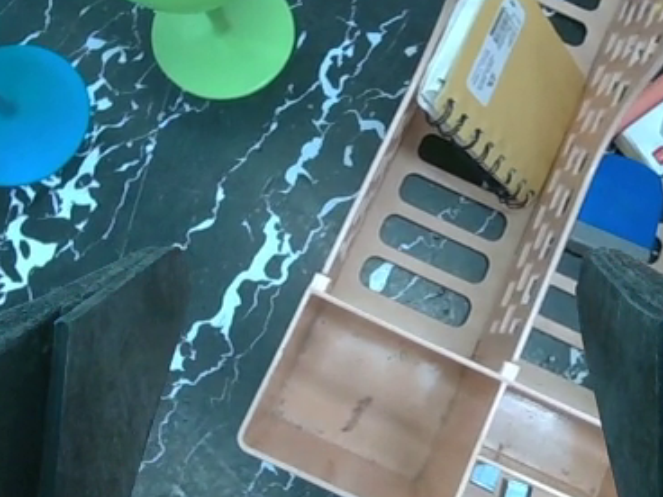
Input: Which edge of the image, right or left, is the notebook @ (503, 85) closer to than the gripper is?
Output: right
Input: With respect to the notebook @ (503, 85), does a leftward slide of the gripper in the camera image move it away from it or toward it?
Output: away from it
